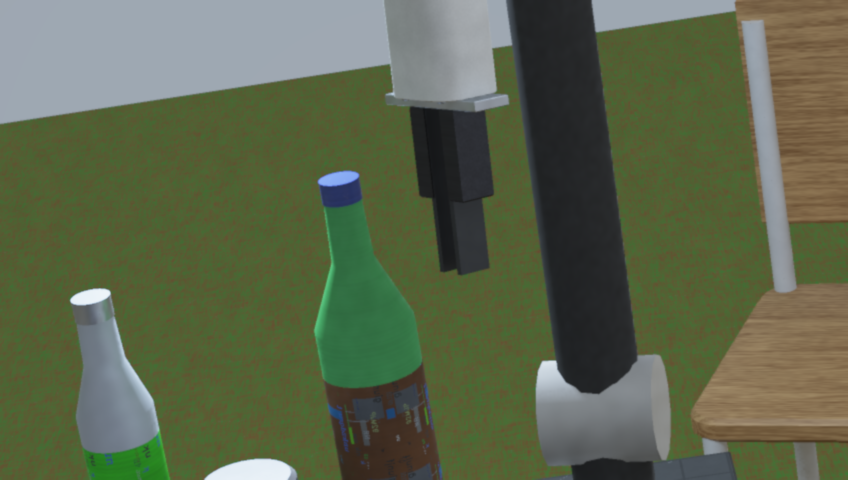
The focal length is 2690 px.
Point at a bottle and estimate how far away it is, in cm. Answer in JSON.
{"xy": [370, 353], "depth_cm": 197.9}
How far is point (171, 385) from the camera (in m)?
4.73
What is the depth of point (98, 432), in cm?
203.4
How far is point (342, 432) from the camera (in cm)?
201.4
